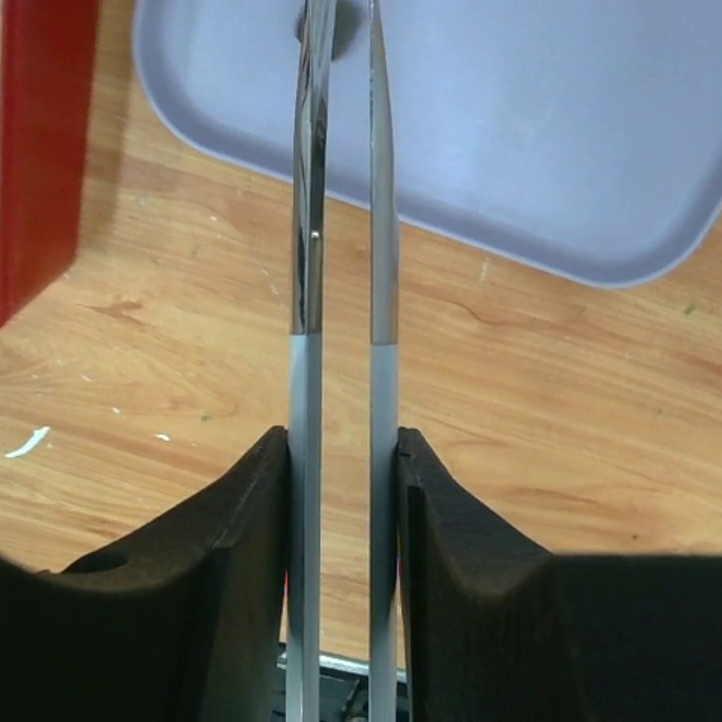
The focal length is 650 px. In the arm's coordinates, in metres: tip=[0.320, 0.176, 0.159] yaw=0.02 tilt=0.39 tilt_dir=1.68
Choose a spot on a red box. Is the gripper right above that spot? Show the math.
Red box: at (47, 29)
Where the gripper would land: (370, 254)
Offset right in the picture ~ -0.097 m
Offset up in the picture ~ 0.086 m
Picture right, in the arm's axes = (cos(yaw), sin(yaw)) = (cos(0.02), sin(0.02)) = (1.000, 0.020)
Picture up, in the arm's axes = (-sin(yaw), cos(yaw)) = (-0.020, 1.000)
Move = offset right * picture right + offset up * picture up = -0.097 * (1.000, 0.020) + 0.086 * (-0.020, 1.000) = (-0.099, 0.084) m
New position = tip + move = (0.320, 0.176) + (-0.099, 0.084) = (0.221, 0.260) m
Length of the move = sqrt((-0.099)**2 + 0.084**2) = 0.130 m
Lined up (within 0.02 m)? 0.130 >= 0.02, so no
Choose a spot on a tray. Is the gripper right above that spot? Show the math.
Tray: at (587, 112)
Where the gripper would land: (370, 254)
Offset right in the picture ~ 0.080 m
Offset up in the picture ~ 0.057 m
Picture right, in the arm's axes = (cos(yaw), sin(yaw)) = (cos(0.02), sin(0.02)) = (1.000, 0.020)
Picture up, in the arm's axes = (-sin(yaw), cos(yaw)) = (-0.020, 1.000)
Move = offset right * picture right + offset up * picture up = 0.080 * (1.000, 0.020) + 0.057 * (-0.020, 1.000) = (0.079, 0.059) m
New position = tip + move = (0.320, 0.176) + (0.079, 0.059) = (0.399, 0.235) m
Length of the move = sqrt(0.079**2 + 0.059**2) = 0.099 m
Lined up (within 0.02 m)? 0.099 >= 0.02, so no
